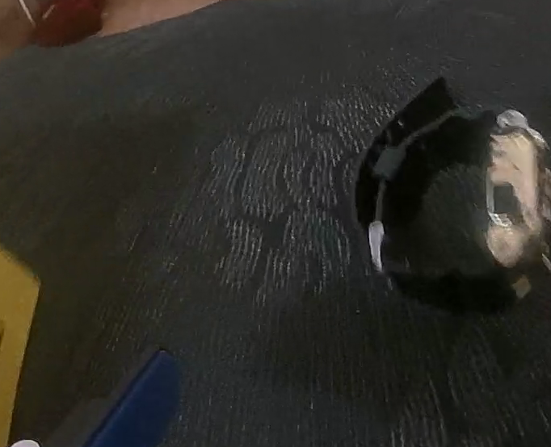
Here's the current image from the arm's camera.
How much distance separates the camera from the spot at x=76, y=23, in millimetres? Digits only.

1199

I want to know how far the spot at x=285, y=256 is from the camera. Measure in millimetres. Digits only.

178

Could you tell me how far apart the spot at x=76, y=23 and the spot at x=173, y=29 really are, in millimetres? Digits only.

1117

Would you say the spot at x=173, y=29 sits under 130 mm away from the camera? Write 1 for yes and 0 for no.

0

